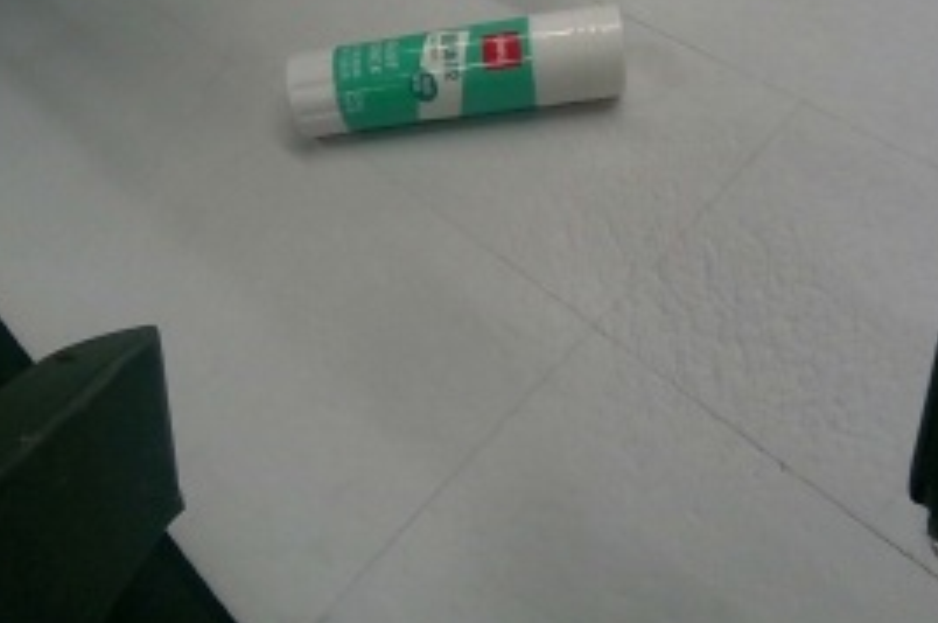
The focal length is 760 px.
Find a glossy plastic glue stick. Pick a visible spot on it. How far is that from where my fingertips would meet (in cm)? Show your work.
Where the fingertips would meet: pixel (531, 351), depth ≈ 11.2 cm
Glossy plastic glue stick: pixel (526, 61), depth ≈ 20.9 cm
Forward = object depth - fingertip depth = 20.9 - 11.2 = 9.7 cm
Right of the fingertips ≈ 0.6 cm
Down from the fingertips ≈ -7.4 cm
Distance = sqrt(forward^2 + right^2 + down^2) = sqrt(9.7^2 + 0.6^2 + (-7.4)^2) = 12.2 cm
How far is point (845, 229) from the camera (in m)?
0.19
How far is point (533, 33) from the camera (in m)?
0.21
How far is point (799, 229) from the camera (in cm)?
19.5
